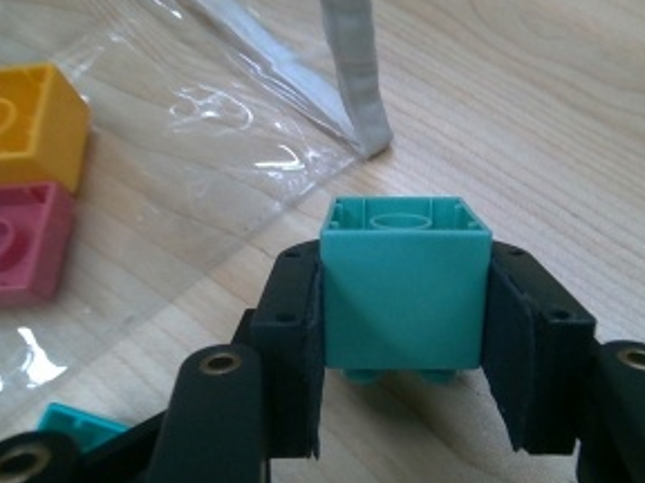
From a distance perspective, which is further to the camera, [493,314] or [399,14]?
[399,14]

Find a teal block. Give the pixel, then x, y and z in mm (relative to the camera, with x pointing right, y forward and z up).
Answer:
(402,282), at (14, 85, -7)

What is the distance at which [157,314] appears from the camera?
13.0 cm

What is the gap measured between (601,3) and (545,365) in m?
0.155

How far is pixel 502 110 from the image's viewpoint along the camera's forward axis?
0.147 meters

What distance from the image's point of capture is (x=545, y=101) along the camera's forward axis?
0.147m

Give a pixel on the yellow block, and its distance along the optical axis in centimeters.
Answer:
[1, 128], 13.1 centimeters

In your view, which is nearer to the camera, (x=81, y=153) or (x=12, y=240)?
(x=12, y=240)

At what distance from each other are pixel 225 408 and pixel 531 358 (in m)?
0.042

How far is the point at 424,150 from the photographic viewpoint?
0.144 metres

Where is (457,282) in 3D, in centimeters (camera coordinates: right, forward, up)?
(2.4, 8.4, -0.7)

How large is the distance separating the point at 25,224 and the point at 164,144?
1.74 inches

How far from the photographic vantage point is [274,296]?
0.254 feet

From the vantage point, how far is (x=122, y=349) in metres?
0.127

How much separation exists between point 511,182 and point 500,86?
1.43 inches

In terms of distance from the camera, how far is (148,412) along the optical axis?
119 millimetres

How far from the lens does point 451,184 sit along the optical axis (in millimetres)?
138

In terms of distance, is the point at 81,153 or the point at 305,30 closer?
the point at 81,153

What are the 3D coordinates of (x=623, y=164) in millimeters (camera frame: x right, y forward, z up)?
(87, 135, 22)
